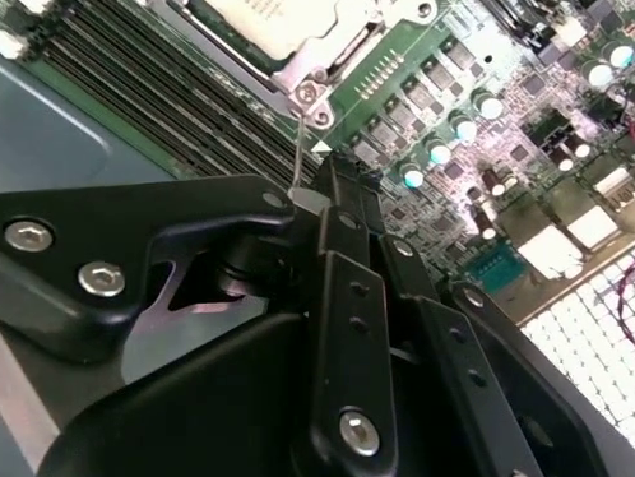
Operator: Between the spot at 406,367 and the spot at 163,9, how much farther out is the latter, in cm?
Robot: 8.9 centimetres
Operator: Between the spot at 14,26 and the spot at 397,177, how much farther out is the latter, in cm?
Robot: 5.1 centimetres
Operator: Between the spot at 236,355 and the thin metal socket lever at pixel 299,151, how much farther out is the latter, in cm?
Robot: 13.6 centimetres
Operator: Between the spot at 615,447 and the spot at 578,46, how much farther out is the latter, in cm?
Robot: 10.1 centimetres
